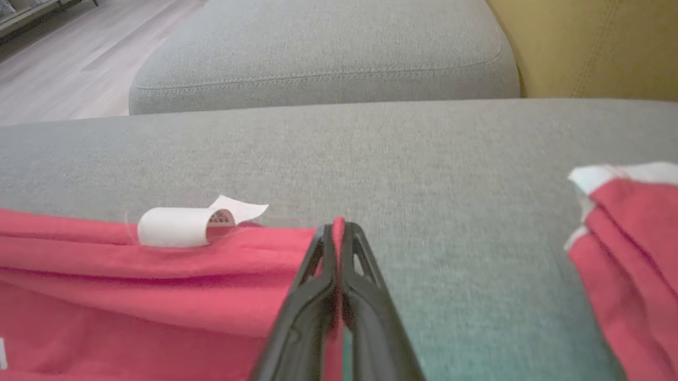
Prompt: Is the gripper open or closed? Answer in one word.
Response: Closed

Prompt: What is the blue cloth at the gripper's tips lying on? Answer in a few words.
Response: The cloth is red; a grey sofa.

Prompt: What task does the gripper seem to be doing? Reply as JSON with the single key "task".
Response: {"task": "handling or folding cloth on a sofa"}

Prompt: At what distance from the camera does the spot at (104, 49) appear?
Response: 169.2 cm

Prompt: Which is further into the scene, the garment seen at (103, 276) or the yellow back cushion seen at (632, 13)?
Response: the yellow back cushion

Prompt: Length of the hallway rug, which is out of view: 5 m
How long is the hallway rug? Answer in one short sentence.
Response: The hallway rug is 5 m long.

Prompt: What is the distance between the camera and the spot at (36, 116)?
Response: 124.5 cm

